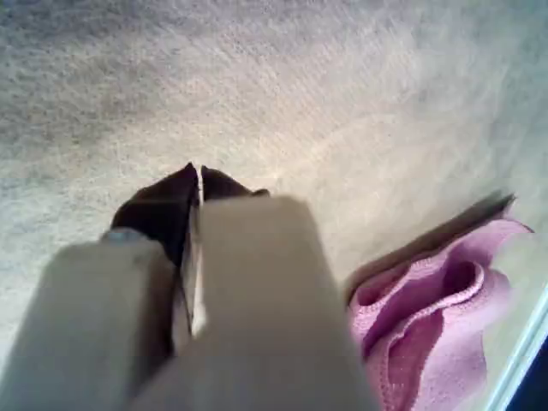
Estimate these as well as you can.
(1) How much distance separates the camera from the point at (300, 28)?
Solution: 98 mm
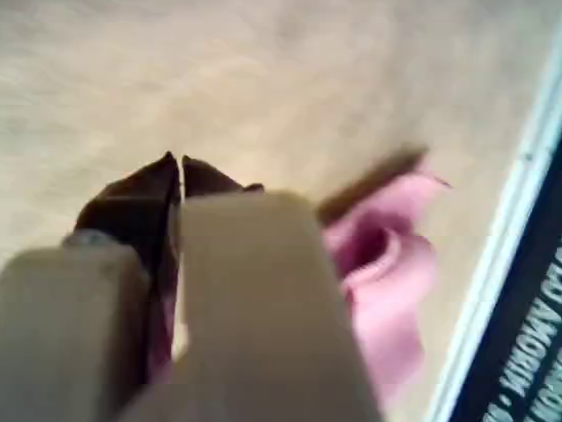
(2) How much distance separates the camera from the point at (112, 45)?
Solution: 99 mm
